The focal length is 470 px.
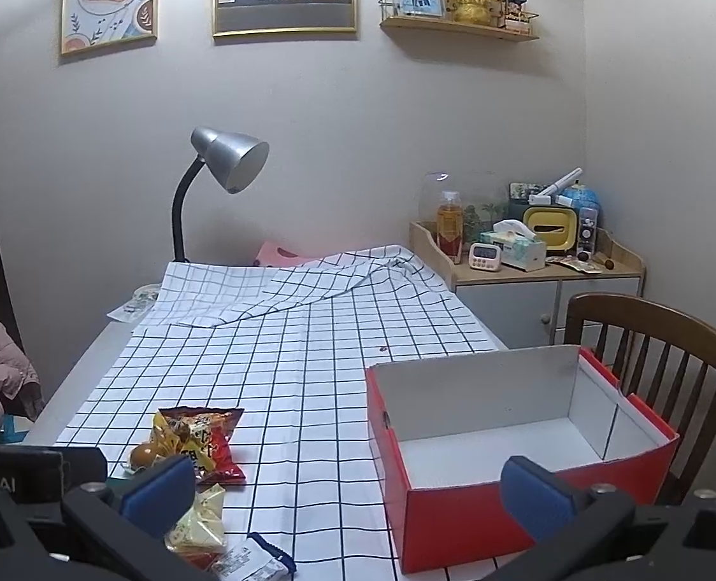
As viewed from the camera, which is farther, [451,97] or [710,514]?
[451,97]

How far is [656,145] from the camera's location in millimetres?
1062

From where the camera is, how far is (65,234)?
119.8cm

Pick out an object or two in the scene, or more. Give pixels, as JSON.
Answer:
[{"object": "snacks", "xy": [201, 476]}, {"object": "red box", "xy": [513, 445]}]

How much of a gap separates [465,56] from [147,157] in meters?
0.941

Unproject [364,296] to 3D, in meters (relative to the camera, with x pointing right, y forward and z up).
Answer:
(0.015, 1.070, -0.013)

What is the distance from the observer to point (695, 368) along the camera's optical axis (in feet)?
2.849

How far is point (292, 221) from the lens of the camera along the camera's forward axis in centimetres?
131.8

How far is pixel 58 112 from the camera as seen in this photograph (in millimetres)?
1089

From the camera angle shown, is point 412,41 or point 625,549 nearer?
point 625,549

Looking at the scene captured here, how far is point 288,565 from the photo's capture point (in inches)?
14.48

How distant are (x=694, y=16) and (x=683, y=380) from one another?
90.5 cm

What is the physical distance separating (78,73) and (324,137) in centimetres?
74.3

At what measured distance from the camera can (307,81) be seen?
120.7 cm

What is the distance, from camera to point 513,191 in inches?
53.93

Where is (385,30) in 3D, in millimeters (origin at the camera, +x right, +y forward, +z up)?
(77, 1193, 738)

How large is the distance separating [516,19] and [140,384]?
1305 millimetres

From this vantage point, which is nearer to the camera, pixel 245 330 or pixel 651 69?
pixel 245 330
